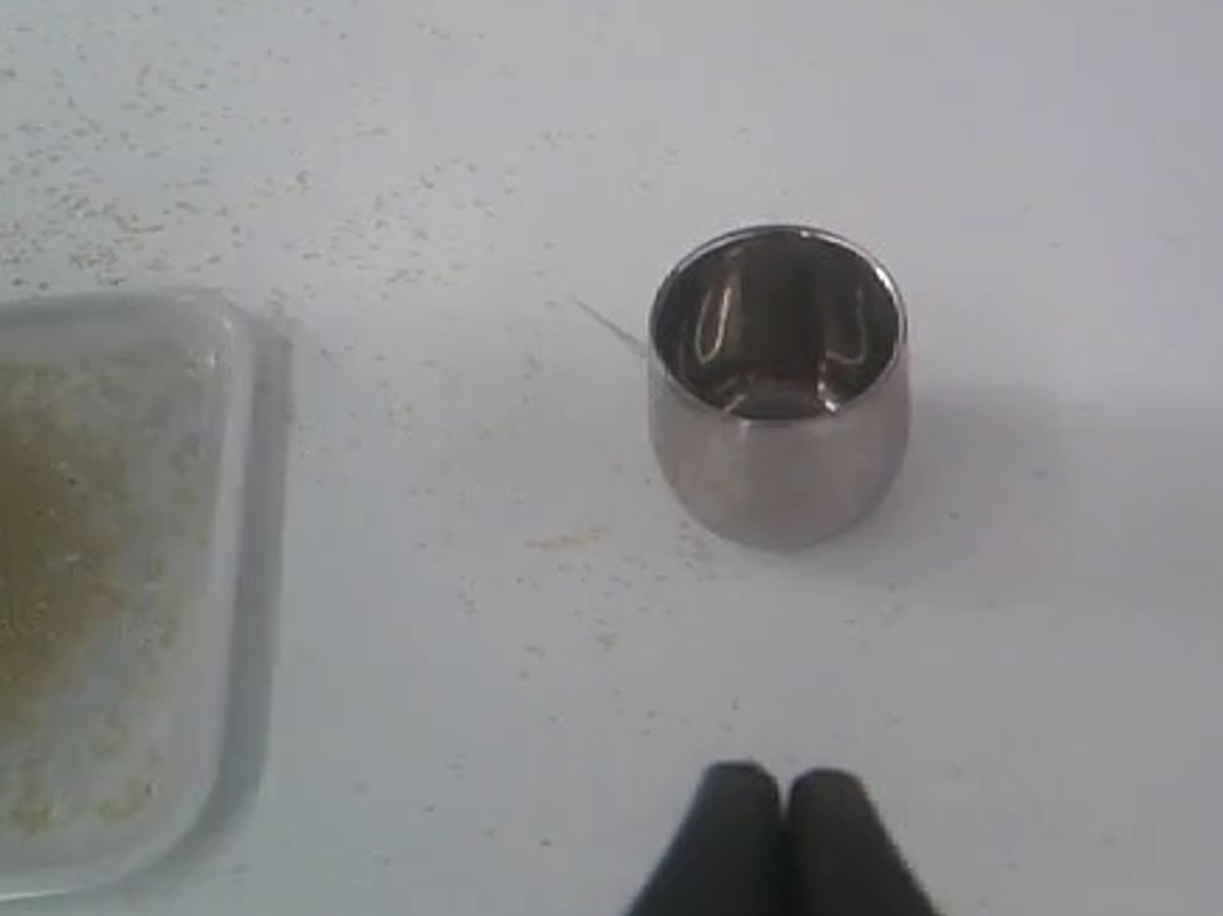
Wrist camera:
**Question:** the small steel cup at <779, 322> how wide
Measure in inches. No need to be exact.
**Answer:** Around 3in.

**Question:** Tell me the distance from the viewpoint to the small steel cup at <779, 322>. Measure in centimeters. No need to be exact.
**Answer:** Around 40cm.

